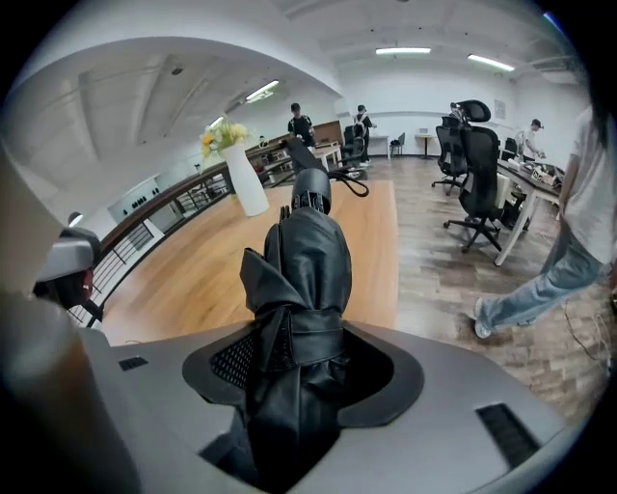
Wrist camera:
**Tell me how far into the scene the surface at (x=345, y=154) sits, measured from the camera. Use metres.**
4.515m

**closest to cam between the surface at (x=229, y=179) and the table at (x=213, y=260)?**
the table at (x=213, y=260)

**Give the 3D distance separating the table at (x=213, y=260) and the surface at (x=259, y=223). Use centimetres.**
17.9cm

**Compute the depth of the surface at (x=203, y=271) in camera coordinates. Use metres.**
0.311m

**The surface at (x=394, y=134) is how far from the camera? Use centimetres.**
370.3cm

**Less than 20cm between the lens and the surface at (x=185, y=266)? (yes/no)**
no

